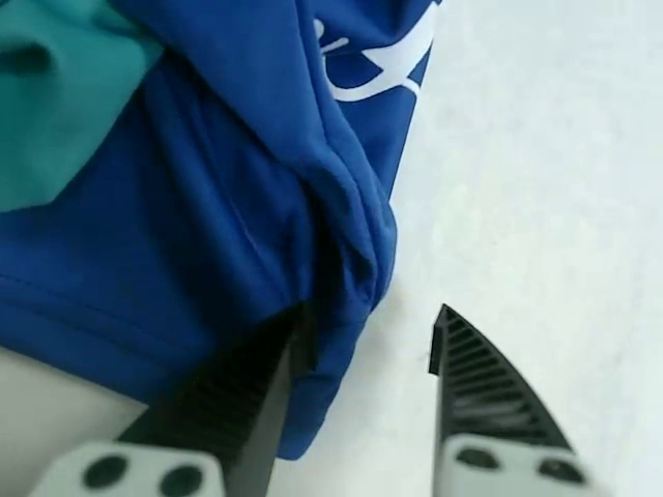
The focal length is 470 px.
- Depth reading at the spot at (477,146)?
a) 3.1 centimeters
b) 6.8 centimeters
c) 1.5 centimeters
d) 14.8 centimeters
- d
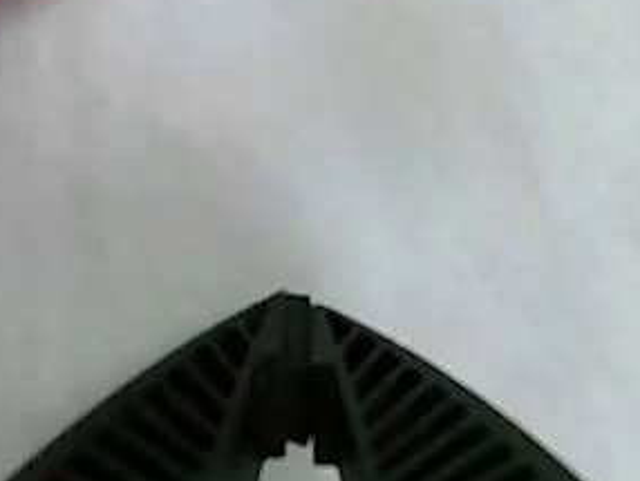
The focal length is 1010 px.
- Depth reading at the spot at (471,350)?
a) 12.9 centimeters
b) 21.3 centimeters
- a
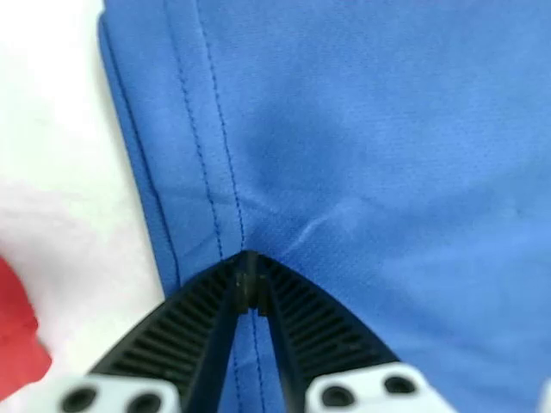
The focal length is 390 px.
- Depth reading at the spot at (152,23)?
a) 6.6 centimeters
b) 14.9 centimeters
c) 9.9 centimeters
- c
